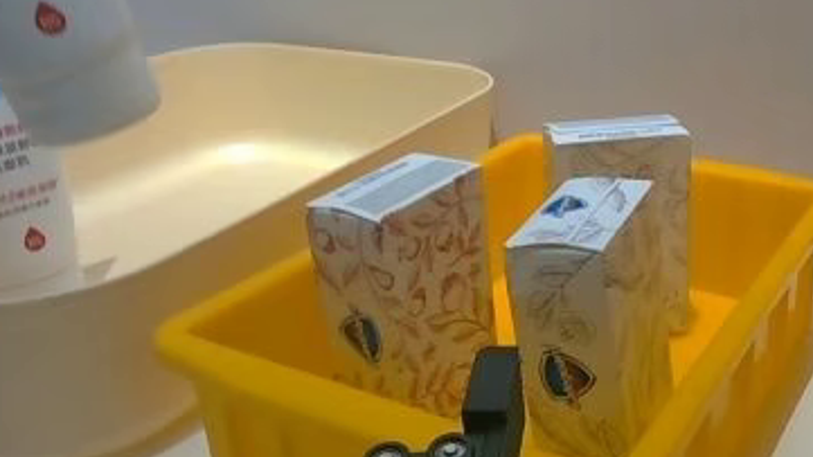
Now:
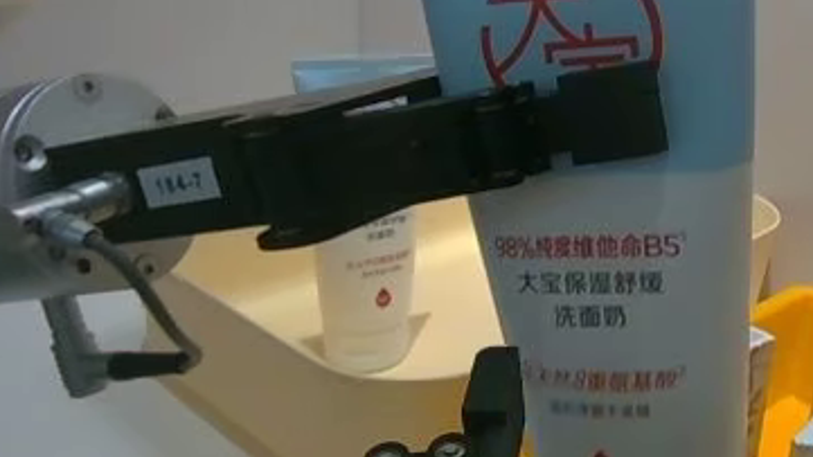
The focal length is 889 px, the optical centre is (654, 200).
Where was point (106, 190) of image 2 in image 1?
out of view
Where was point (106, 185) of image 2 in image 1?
out of view
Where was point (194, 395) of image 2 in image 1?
out of view
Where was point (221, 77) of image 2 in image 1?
out of view
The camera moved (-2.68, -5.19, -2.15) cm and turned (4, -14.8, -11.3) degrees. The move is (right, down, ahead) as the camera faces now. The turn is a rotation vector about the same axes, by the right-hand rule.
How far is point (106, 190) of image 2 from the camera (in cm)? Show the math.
Match in image 1: out of view, so can't triangulate
Depth ≈ 19.3 cm
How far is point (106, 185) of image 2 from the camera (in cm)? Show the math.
Match in image 1: out of view, so can't triangulate
Depth ≈ 19.4 cm
